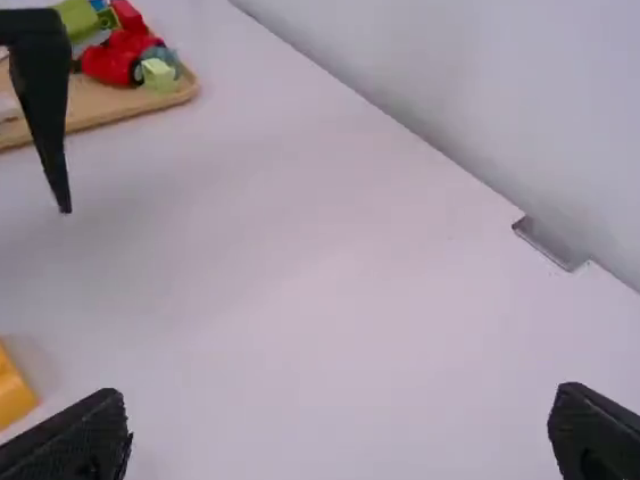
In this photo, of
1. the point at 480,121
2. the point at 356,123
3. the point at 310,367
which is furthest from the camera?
the point at 356,123

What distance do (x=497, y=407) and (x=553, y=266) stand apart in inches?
5.83

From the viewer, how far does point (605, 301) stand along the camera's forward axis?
34.5 cm

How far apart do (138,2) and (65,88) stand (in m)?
0.587

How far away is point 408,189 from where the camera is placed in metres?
0.424

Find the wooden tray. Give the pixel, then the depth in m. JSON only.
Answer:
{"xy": [135, 104], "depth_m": 0.473}

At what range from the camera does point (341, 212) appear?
395 mm

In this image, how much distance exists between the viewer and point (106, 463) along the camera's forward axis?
0.289 feet

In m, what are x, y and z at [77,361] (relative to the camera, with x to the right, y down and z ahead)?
(-0.154, 0.077, 0.286)

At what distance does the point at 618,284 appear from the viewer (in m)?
0.359

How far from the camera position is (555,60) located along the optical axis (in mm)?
361

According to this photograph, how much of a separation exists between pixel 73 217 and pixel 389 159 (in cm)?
29.2

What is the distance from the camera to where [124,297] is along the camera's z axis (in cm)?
32.1

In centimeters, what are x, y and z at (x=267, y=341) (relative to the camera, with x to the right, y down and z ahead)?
(-3.5, 6.9, 30.3)

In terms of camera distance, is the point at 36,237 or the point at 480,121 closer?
the point at 36,237

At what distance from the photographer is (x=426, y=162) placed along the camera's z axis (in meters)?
0.455

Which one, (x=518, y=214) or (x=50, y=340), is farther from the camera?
(x=518, y=214)

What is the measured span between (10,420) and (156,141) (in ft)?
0.907
